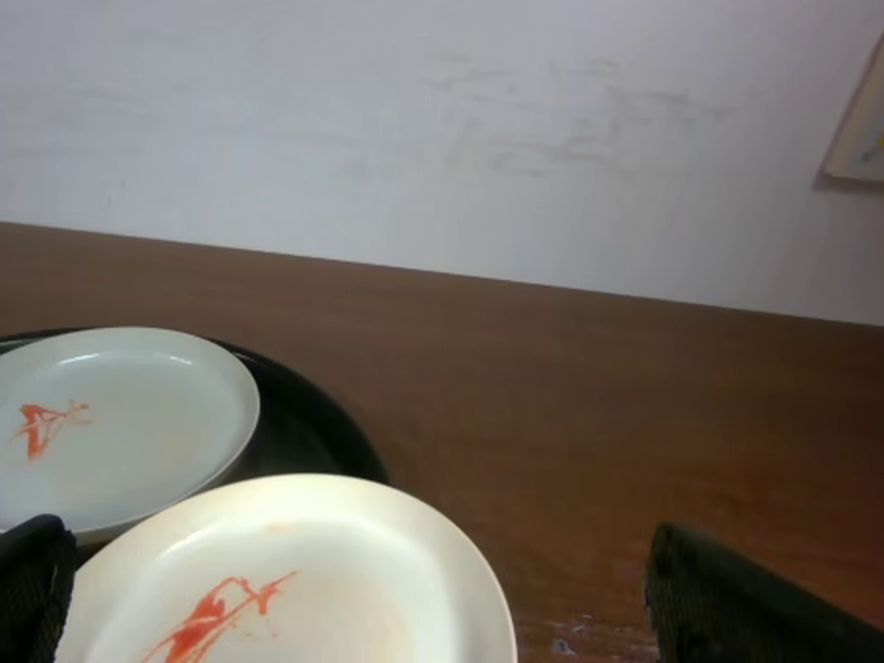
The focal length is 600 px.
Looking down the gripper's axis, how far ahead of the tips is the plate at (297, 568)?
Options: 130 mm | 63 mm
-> 130 mm
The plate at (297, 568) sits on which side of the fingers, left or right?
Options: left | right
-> left
